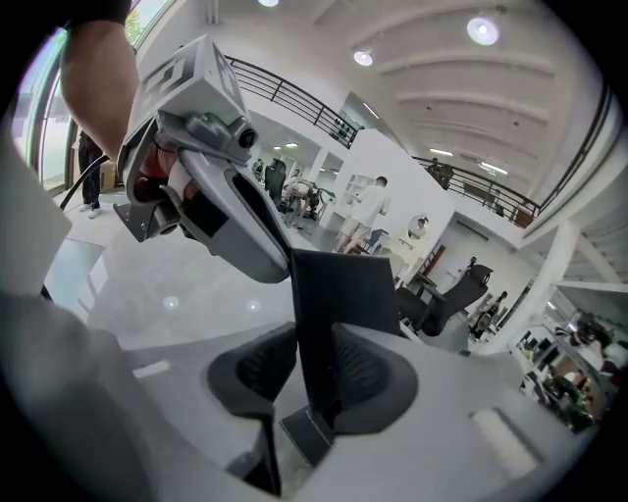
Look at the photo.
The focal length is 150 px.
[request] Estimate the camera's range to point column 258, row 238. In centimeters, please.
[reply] approx. 9cm
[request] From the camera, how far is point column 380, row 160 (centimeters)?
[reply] approx. 372cm
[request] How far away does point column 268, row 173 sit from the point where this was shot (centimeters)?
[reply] approx. 210cm
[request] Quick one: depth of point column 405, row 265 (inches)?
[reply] approx. 108in
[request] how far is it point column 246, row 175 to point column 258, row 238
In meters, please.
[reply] approx. 0.09m
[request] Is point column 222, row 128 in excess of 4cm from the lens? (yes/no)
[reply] yes
